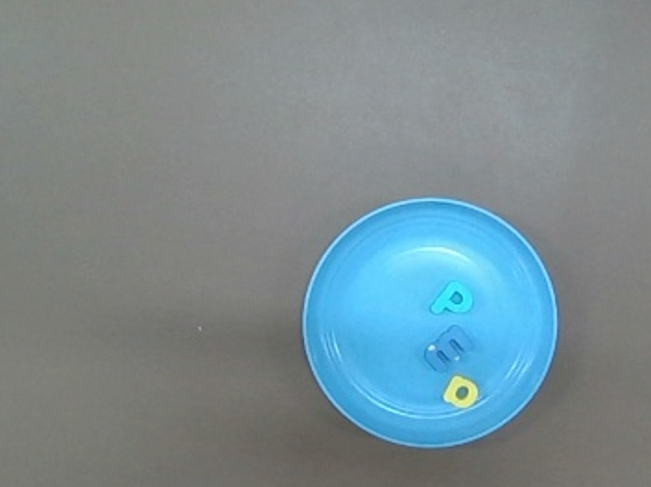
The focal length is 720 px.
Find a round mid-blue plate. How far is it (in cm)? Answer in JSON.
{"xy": [432, 301], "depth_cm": 57.4}
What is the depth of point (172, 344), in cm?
58.6
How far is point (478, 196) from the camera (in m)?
0.567
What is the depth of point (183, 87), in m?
0.555
